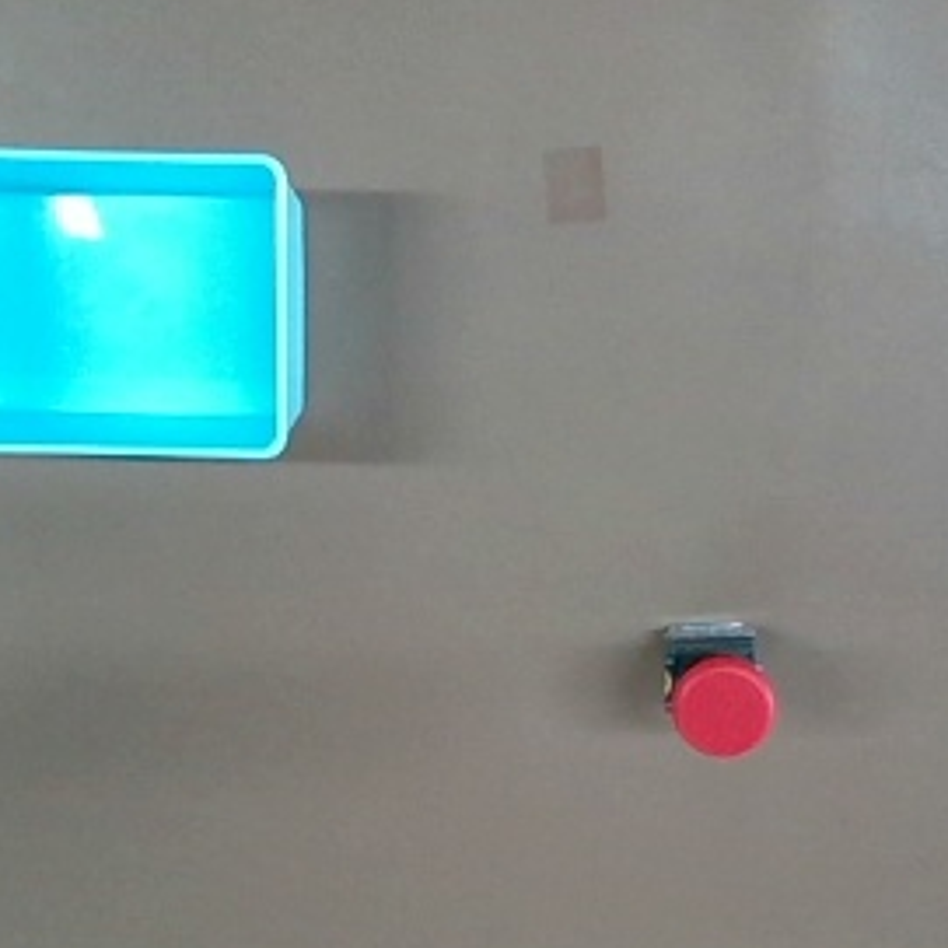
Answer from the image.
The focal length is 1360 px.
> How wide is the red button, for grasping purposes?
About 3.8 cm.
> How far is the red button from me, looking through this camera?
About 51.2 cm.
